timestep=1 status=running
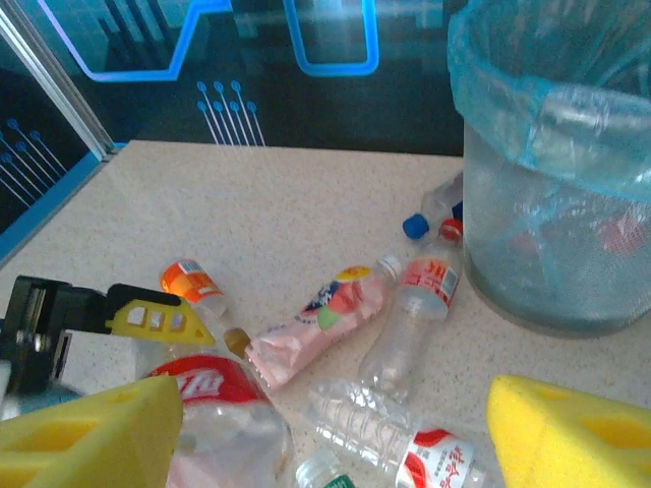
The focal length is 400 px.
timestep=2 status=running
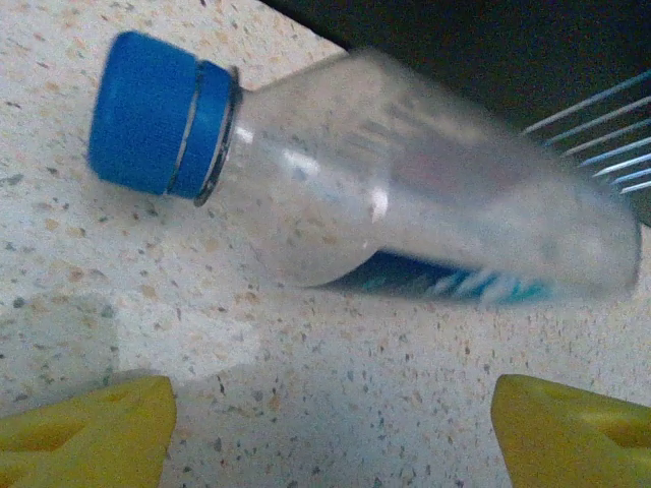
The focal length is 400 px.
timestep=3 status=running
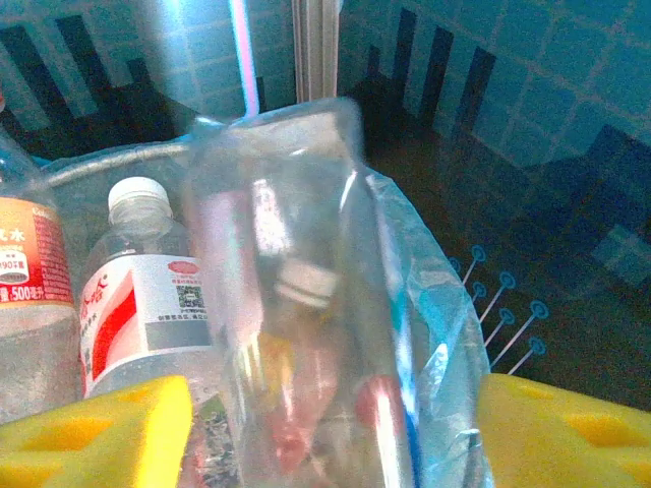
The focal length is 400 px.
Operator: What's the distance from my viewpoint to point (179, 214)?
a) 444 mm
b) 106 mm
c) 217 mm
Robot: c
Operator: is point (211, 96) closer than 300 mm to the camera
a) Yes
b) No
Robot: b
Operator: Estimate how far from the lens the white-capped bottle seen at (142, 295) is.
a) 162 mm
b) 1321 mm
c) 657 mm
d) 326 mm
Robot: a
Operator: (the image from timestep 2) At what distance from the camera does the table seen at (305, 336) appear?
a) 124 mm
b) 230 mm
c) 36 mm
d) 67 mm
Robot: a
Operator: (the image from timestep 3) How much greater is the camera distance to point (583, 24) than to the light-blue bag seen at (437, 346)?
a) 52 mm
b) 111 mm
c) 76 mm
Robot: c
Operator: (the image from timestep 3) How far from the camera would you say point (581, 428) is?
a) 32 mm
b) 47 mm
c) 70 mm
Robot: c
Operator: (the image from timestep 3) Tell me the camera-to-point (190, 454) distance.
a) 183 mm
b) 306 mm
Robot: a
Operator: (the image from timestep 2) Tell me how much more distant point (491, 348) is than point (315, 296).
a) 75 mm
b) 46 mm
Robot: b
